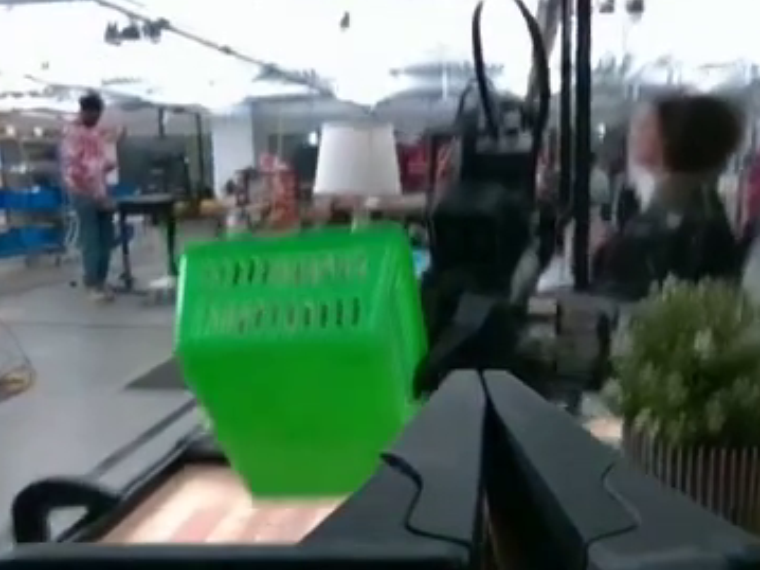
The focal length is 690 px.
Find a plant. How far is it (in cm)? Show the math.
Pixel: (714, 363)
Endpoints: (707, 445), (713, 282)
Size in pixels = √((713 - 707)² + (445 - 282)²) = 163 px
Real size ≈ 13.5 cm
Depth = focal length · real size / size in pixels = 690 · 13.5 / 163 = 57.1 cm
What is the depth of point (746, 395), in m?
0.516
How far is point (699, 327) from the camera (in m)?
0.542
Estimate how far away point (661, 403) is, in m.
0.534
